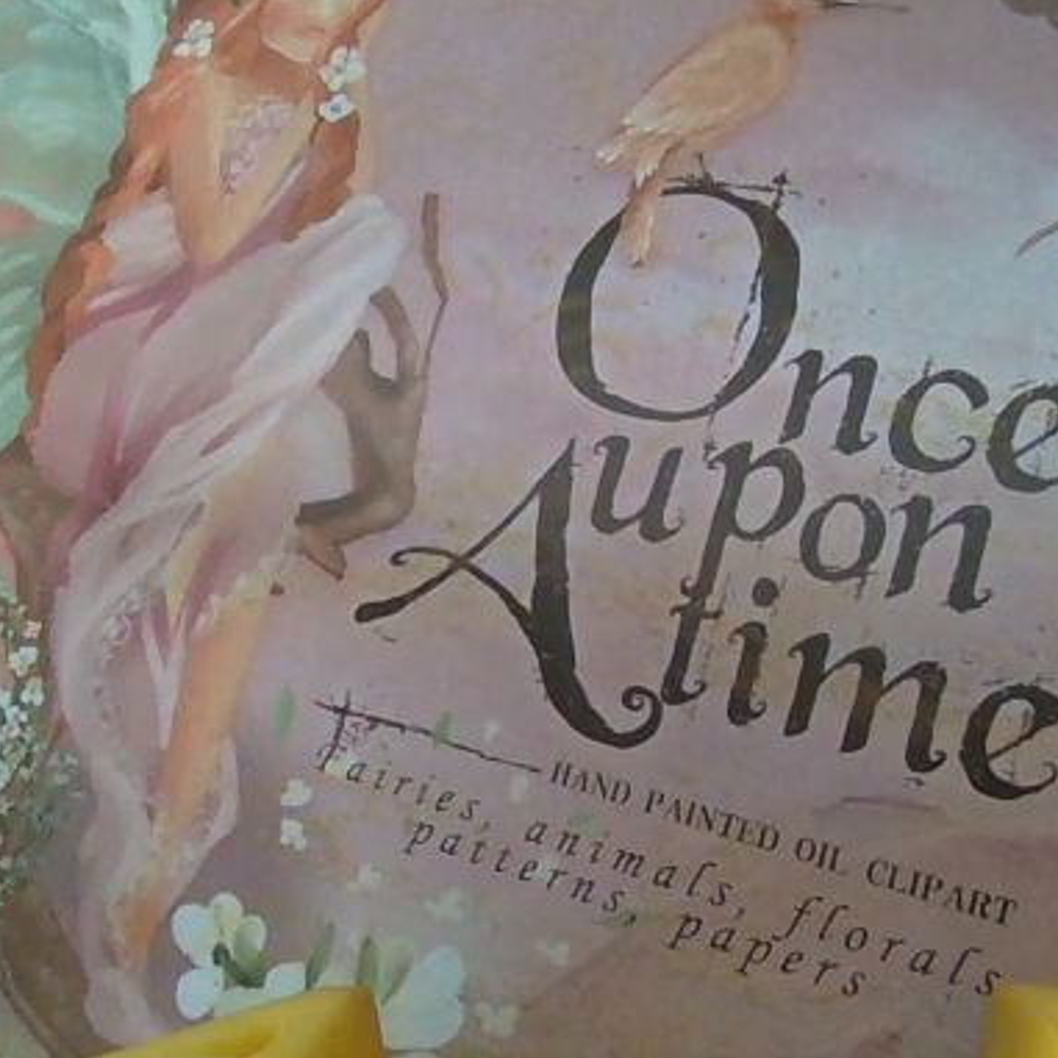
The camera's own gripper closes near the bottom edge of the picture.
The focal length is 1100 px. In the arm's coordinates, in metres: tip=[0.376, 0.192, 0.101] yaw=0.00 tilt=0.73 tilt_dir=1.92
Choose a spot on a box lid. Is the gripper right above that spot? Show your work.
Box lid: at (709, 367)
Going straight down, the gripper lands at: (711, 1029)
Offset right in the image: about 0.001 m
Offset up in the image: about 0.065 m
Image right, in the arm's axes = (cos(yaw), sin(yaw)) = (cos(0.00), sin(0.00)) = (1.000, 0.000)
Image up, in the arm's axes = (-sin(yaw), cos(yaw)) = (0.000, 1.000)
Move = offset right * image right + offset up * image up = 0.001 * (1.000, 0.000) + 0.065 * (0.000, 1.000) = (0.001, 0.065) m
New position = tip + move = (0.376, 0.192) + (0.001, 0.065) = (0.377, 0.257) m
Length of the move = sqrt(0.001^2 + 0.065^2) = 0.065 m
Lined up (within 0.02 m)? 0.065 >= 0.02, so no
